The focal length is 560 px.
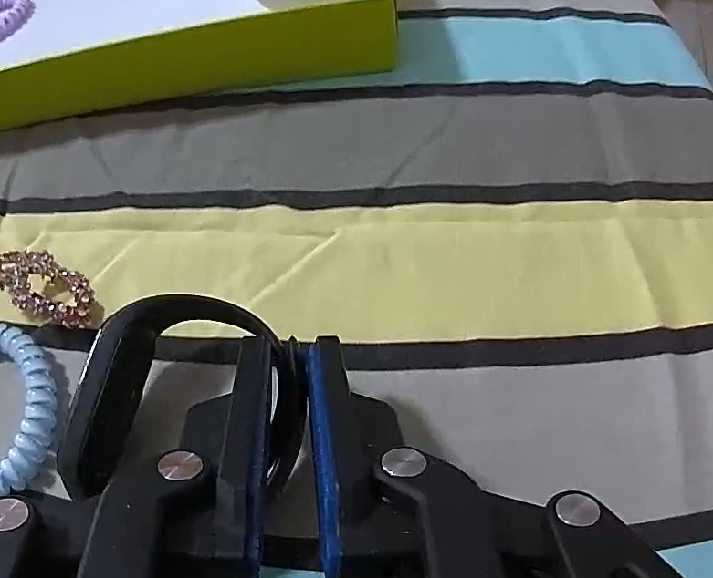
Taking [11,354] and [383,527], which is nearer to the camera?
[383,527]

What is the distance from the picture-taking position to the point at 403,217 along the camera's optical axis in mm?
168

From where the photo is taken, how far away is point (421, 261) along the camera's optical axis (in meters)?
0.16

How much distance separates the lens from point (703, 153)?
17.3 centimetres

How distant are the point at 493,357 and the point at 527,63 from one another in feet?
0.41

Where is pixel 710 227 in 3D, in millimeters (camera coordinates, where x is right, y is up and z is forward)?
(117, 16, 158)

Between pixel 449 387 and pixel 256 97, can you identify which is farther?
pixel 256 97

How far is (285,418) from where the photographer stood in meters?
0.12

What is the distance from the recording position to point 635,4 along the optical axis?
222mm

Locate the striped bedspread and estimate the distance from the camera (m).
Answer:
[469,241], 0.163 m

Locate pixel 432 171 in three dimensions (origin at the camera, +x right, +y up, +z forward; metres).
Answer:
(0.025, 0.037, 0.177)

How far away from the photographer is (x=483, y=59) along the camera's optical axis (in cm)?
20.4

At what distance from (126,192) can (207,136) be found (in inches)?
1.42

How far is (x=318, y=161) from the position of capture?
0.18 meters

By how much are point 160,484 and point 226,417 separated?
2.1 centimetres

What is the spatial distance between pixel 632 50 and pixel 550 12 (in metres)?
0.04

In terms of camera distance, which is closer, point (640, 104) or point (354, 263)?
point (354, 263)

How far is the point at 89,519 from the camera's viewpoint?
0.07 m

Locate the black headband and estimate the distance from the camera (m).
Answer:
[141, 360], 0.129 m
